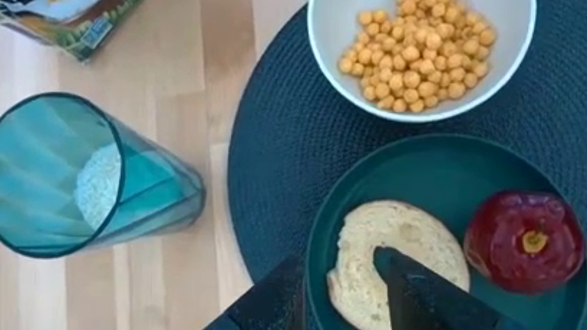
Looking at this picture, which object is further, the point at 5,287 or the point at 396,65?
the point at 5,287

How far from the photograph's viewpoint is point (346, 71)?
35.5 cm

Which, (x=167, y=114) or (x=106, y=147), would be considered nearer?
(x=106, y=147)

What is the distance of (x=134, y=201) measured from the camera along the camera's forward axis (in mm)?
259

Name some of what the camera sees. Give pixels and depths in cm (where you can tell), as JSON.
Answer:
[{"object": "bagel", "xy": [359, 247], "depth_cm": 34.8}, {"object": "plate", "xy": [514, 313]}]

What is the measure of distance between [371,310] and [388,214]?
7.3cm

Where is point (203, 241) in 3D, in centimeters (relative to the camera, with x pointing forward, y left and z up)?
(39.5, 7.7, -6.6)

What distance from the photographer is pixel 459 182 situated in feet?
1.156

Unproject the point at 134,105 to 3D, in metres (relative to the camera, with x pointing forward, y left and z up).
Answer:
(0.423, 0.143, 0.053)

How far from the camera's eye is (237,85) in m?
0.410

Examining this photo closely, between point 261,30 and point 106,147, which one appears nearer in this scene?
point 106,147

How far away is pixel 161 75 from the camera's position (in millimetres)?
423

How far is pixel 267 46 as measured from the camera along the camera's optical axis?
40.9 cm

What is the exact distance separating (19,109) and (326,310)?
242 mm

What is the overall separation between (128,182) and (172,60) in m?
0.201

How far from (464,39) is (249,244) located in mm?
232

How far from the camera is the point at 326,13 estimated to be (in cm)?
34.4

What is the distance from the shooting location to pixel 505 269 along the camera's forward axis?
0.274m
